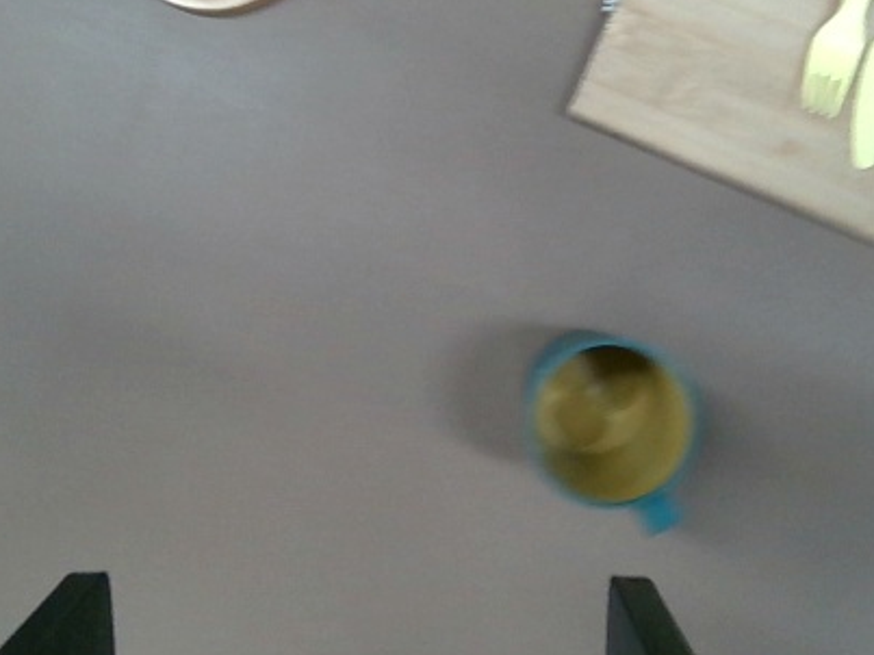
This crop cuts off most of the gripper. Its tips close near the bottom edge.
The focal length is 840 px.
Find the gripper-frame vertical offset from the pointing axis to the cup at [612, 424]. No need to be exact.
4 centimeters down

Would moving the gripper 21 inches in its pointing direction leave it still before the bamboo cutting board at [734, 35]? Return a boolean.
False

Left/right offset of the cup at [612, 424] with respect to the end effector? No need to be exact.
13 centimeters right

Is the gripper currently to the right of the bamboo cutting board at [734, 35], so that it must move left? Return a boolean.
False

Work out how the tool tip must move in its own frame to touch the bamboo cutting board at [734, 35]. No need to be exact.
19 centimeters right / 19 centimeters up / 32 centimeters forward

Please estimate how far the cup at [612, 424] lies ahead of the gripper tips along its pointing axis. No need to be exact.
Around 33 centimeters

